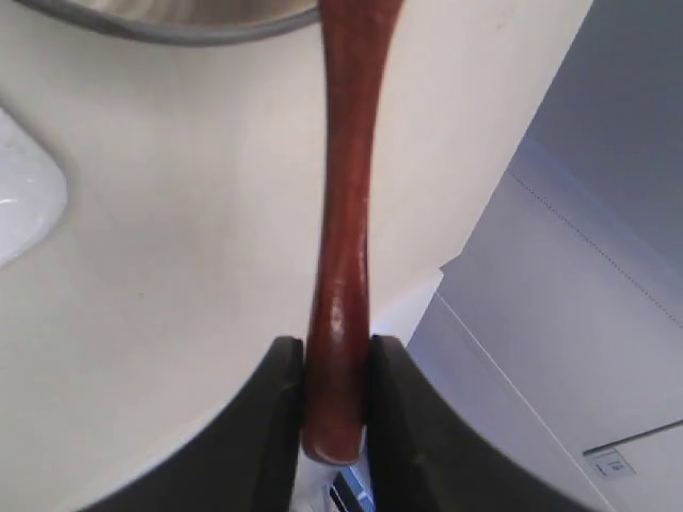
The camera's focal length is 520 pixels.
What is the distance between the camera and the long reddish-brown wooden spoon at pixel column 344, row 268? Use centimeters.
Approx. 10.1 centimeters
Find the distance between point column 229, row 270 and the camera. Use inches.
Approx. 12.6 inches
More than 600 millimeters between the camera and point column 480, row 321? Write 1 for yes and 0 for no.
1
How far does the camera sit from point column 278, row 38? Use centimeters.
Approx. 20.4 centimeters
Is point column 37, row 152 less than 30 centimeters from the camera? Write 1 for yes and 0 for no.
1
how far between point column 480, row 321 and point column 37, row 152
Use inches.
Approx. 47.4 inches
